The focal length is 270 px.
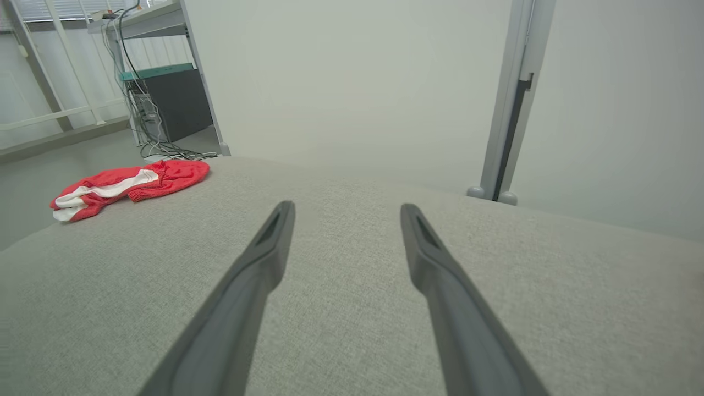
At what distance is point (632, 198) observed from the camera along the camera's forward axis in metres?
0.495

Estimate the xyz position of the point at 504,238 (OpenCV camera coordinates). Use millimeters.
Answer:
(172, 50, 295)

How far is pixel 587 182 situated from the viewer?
524 mm

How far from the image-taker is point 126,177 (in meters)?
0.457

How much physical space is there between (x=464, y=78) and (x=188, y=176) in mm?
579

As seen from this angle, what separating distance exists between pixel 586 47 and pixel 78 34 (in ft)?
10.823

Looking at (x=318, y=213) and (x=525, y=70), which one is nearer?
(x=318, y=213)

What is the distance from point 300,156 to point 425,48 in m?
0.516

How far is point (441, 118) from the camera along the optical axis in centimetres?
61.9

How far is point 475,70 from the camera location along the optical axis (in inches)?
21.28

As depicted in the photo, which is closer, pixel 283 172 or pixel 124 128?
pixel 283 172

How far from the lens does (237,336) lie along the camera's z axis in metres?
0.060

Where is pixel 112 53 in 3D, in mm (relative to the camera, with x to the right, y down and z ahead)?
(-1501, -887, 1633)

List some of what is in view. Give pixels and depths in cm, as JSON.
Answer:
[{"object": "garment", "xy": [130, 185], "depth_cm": 44.6}]

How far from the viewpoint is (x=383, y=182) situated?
0.445 m

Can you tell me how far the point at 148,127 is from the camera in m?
1.895

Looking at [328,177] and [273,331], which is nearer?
[273,331]

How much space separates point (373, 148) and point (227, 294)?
27.85 inches
